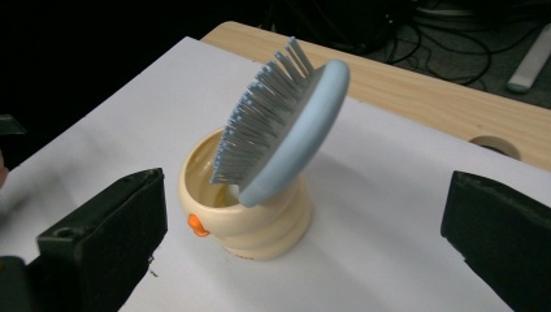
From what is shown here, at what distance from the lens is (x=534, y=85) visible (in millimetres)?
1083

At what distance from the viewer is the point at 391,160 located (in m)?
0.30

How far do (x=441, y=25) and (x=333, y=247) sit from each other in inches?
62.02

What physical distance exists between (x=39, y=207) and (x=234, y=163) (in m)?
0.41

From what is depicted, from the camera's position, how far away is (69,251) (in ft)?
0.17

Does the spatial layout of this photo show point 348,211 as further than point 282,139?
Yes

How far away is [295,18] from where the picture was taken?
1.40m

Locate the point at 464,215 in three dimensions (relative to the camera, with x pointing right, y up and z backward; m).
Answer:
(0.053, -0.016, -0.078)

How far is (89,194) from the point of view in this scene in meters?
0.39

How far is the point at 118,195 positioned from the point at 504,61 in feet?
5.12

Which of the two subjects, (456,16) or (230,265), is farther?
(456,16)

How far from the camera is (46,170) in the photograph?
1.453ft

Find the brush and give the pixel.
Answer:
(286, 122)

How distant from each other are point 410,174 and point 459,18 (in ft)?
5.04

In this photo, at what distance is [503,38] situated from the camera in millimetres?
1254

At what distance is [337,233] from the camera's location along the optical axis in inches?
10.65

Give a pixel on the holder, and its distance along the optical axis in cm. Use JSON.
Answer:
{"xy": [251, 220], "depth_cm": 20.3}

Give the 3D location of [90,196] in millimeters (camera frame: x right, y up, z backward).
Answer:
(-254, -56, -386)
